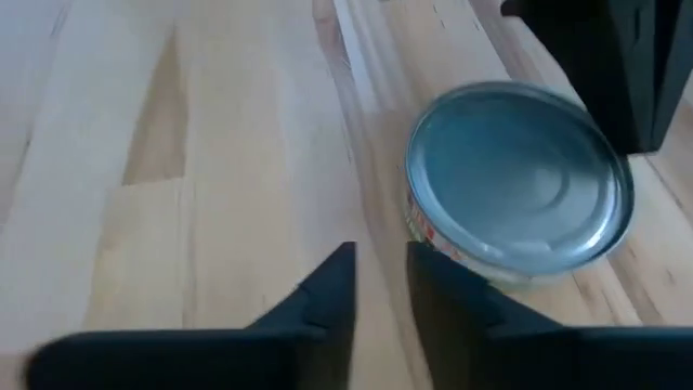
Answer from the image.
- the tin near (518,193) axial distance ahead of gripper: 2.8cm.
- in-hand camera vertical offset from the gripper axis to the tin: Up: 1.0cm.
- gripper lateral delta to the tin: Right: 5.2cm.
